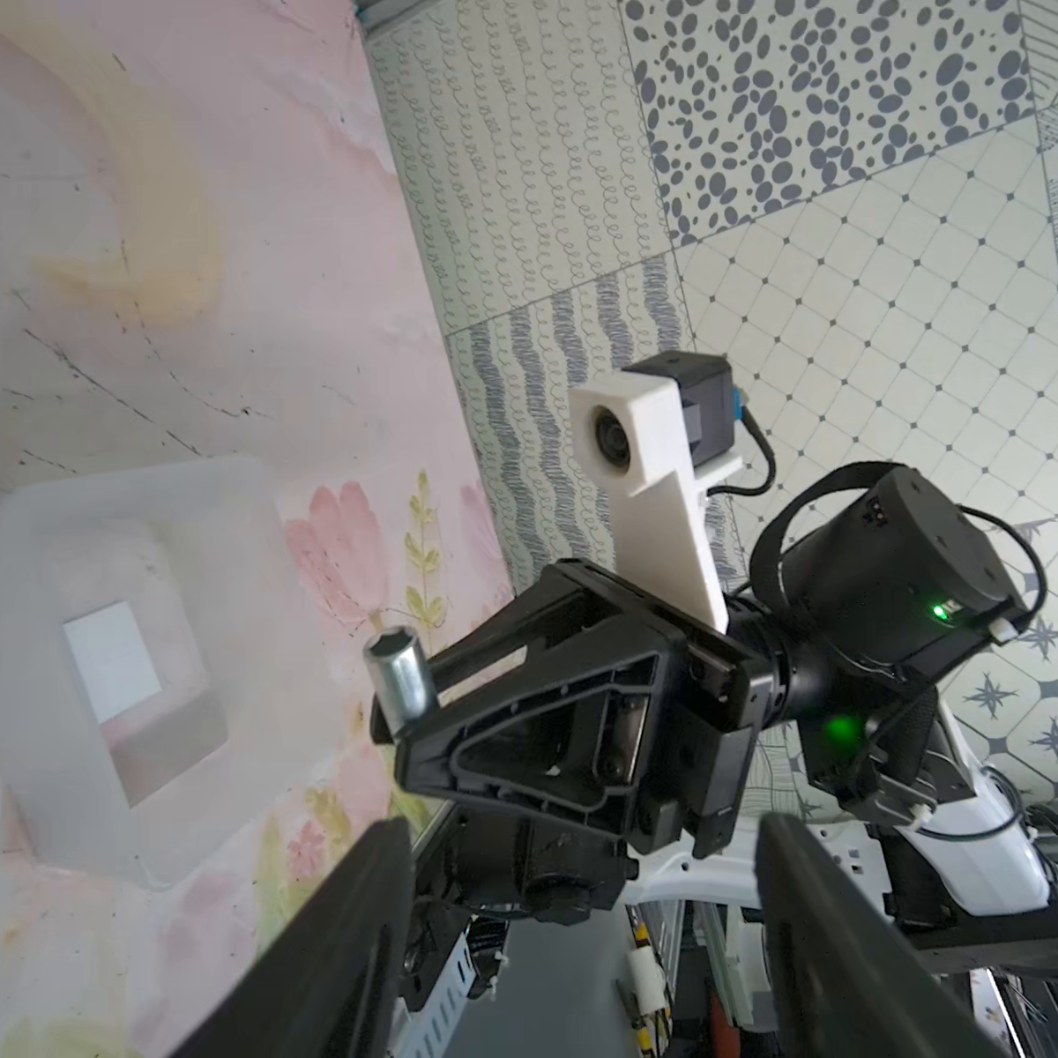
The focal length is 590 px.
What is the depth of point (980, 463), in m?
0.611
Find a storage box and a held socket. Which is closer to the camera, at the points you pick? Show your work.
Storage box: pixel (15, 697), depth: about 21.9 cm
Held socket: pixel (401, 677), depth: about 15.5 cm
Depths: 15.5 < 21.9
Closer: held socket
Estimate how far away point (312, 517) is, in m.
0.424
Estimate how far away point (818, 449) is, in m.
0.653
